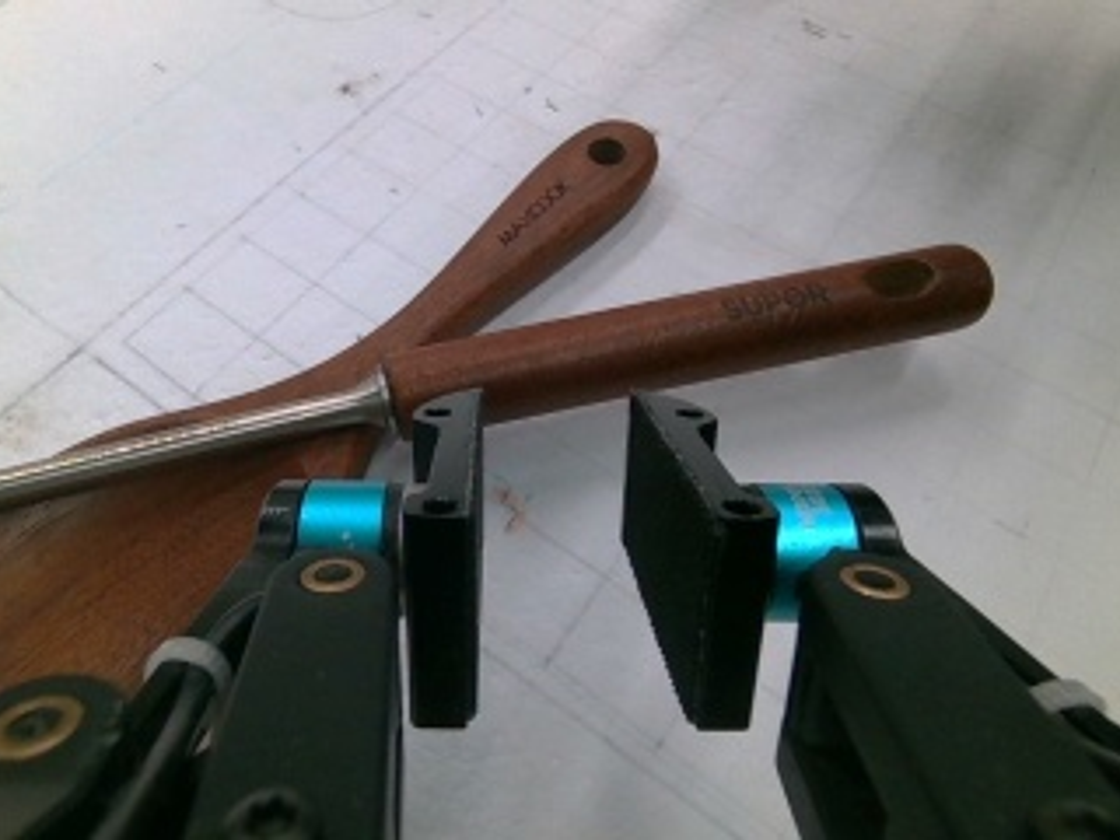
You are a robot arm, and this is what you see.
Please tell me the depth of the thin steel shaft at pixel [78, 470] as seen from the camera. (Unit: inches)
about 5.7 inches

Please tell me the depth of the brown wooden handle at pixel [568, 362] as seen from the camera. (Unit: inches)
about 5.5 inches

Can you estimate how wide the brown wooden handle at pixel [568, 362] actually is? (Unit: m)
about 0.016 metres

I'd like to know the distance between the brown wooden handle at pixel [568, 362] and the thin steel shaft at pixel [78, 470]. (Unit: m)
about 0.095 metres

